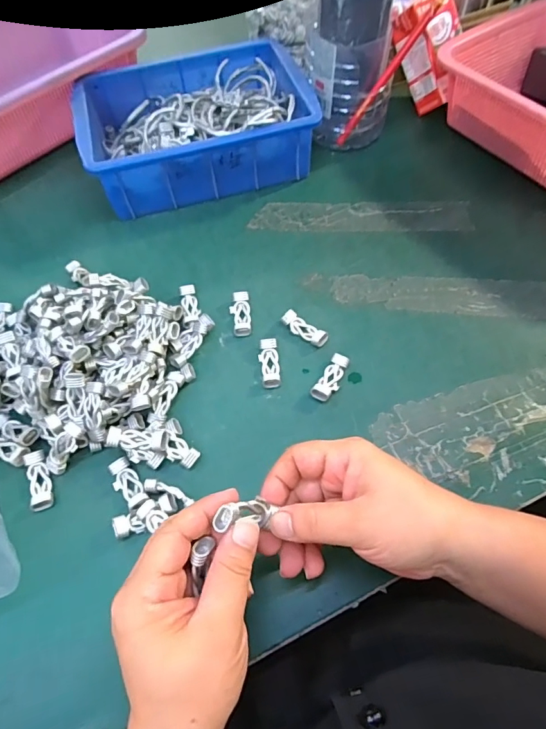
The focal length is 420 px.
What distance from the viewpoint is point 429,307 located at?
1.272ft

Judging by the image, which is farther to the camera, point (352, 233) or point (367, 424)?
point (352, 233)

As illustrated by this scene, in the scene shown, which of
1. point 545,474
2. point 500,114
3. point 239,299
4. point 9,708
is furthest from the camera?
point 500,114

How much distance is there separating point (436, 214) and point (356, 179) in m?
0.099

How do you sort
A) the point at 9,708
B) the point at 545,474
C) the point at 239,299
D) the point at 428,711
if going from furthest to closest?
1. the point at 239,299
2. the point at 545,474
3. the point at 9,708
4. the point at 428,711

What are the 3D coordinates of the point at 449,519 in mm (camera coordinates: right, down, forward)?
(94, 82, 224)

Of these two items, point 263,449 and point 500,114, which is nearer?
point 263,449

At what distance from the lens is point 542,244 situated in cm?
41.4

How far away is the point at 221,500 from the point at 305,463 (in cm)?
5.4

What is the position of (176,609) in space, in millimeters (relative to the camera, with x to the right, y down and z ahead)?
(-46, 117, 200)

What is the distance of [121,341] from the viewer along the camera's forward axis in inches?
13.92

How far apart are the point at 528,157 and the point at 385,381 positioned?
29.6 cm

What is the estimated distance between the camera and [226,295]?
1.323 feet

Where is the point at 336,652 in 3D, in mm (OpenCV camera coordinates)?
(47, 211, 308)

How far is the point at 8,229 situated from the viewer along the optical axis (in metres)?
0.460

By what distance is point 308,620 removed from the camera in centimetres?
27.1

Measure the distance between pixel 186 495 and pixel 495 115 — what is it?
0.479 meters

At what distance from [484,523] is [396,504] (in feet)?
0.167

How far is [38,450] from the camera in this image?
326 millimetres

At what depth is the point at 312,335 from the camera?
1.214ft

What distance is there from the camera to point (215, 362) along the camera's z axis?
0.370 meters

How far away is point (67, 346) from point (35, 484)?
107 mm

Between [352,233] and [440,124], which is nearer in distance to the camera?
[352,233]
